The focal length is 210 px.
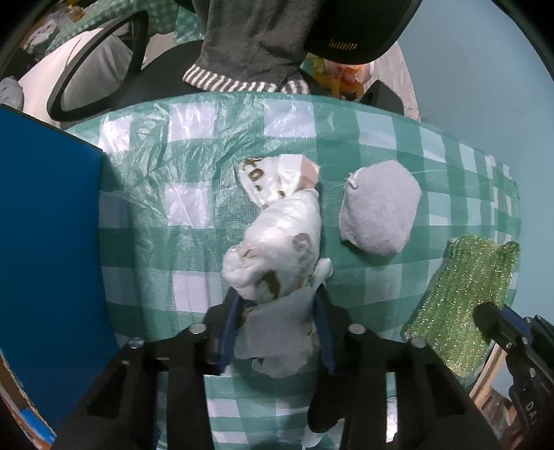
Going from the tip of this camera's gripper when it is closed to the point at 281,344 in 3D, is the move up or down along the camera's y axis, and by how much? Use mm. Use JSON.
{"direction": "down", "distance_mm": 22}

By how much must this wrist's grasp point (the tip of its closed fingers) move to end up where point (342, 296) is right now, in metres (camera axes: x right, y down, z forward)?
(0.048, 0.011, 0.013)

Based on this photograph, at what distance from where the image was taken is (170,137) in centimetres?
12.4

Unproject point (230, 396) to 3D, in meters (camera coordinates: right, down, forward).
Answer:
(-0.039, 0.140, 0.139)

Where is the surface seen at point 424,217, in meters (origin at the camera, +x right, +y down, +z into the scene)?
(0.127, -0.014, 0.149)

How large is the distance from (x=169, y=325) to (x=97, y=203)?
10.8 centimetres

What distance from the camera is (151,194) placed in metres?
0.125

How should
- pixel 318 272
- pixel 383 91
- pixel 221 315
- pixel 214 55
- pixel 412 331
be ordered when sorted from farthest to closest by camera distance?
pixel 214 55, pixel 383 91, pixel 412 331, pixel 318 272, pixel 221 315

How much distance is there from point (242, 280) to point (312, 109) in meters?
0.124

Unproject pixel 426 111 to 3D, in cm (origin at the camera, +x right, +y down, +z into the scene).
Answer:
(43.0, -34.6, 41.7)

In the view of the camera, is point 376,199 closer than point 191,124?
Yes

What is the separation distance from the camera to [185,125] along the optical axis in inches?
4.89

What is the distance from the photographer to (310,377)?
14.6cm

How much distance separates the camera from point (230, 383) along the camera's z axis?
5.46 inches

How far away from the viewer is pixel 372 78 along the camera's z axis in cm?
64.6

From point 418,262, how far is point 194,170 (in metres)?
0.189

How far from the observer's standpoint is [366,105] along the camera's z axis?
13.7cm

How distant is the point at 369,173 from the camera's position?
0.103m

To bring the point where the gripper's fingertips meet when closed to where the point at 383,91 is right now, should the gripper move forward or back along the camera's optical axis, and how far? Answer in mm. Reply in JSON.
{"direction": "forward", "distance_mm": 86}

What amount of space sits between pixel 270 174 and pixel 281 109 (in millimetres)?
58

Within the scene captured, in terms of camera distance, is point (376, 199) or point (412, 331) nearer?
point (376, 199)

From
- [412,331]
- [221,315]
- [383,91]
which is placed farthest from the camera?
[383,91]

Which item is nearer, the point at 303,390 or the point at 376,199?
the point at 376,199

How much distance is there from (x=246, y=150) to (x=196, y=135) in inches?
1.45

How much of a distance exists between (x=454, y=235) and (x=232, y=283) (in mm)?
207

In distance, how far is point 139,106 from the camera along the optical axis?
4.66 inches

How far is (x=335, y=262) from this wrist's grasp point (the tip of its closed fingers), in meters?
0.045
